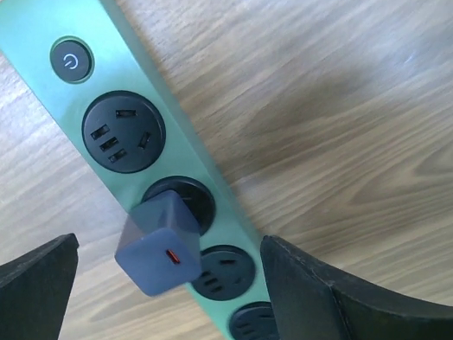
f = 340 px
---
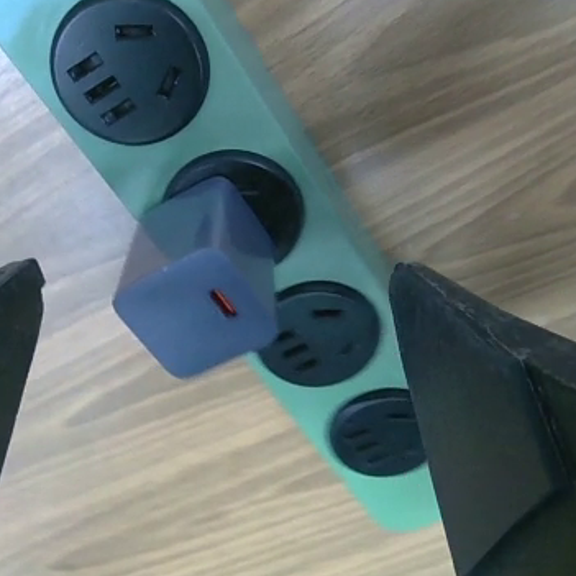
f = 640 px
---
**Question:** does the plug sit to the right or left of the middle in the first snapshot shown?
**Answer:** left

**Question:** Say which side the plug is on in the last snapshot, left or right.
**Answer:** left

